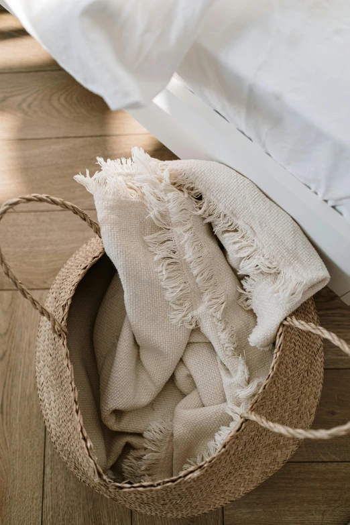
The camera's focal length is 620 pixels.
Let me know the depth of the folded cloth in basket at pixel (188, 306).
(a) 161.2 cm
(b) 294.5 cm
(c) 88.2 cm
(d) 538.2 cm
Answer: c
